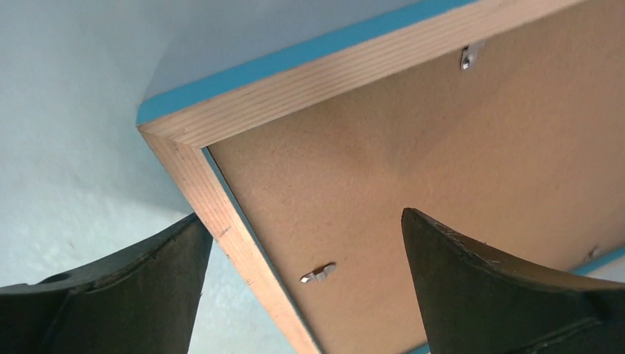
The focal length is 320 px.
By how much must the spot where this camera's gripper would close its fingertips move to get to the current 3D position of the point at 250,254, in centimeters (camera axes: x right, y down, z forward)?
(-2.8, 1.9, 0.1)

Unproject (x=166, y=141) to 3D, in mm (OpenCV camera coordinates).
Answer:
(-49, -12, 105)

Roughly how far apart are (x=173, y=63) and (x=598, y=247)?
0.42 m

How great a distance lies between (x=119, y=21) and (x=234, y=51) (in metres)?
0.04

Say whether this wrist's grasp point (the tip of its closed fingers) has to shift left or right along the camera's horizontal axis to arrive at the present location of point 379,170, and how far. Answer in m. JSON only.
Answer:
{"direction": "right", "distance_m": 0.035}

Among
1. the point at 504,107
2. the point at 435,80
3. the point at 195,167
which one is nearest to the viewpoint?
the point at 195,167

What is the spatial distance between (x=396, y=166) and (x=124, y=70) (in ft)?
0.41

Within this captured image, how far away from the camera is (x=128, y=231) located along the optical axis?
0.14 m

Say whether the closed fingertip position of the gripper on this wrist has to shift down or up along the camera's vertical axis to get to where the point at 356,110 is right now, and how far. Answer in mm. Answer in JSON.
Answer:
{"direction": "up", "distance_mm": 47}

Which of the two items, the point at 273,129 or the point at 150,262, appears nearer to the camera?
the point at 150,262

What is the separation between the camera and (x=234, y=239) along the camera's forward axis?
0.14 m

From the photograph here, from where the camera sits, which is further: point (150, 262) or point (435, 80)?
point (435, 80)

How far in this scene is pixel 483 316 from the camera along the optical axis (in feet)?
0.26

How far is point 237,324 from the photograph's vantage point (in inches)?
8.33

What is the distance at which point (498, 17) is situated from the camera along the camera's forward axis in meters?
0.12

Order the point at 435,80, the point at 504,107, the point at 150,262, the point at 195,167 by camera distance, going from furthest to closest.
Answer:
the point at 504,107 → the point at 435,80 → the point at 195,167 → the point at 150,262

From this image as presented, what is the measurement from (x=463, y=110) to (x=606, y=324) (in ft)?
0.40

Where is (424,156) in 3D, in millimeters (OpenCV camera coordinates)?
(58, -11, 166)

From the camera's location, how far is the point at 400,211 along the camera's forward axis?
0.607 feet

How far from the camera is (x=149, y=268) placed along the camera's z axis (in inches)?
3.43

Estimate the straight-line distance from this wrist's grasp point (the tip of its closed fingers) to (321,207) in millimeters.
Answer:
14

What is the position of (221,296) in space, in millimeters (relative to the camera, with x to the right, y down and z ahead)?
(-55, 70, 188)

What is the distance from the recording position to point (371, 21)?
0.388 ft

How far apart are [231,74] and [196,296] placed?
0.278 feet

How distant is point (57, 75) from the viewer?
0.325 ft

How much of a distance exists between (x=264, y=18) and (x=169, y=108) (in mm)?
44

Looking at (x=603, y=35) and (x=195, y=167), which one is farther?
(x=603, y=35)
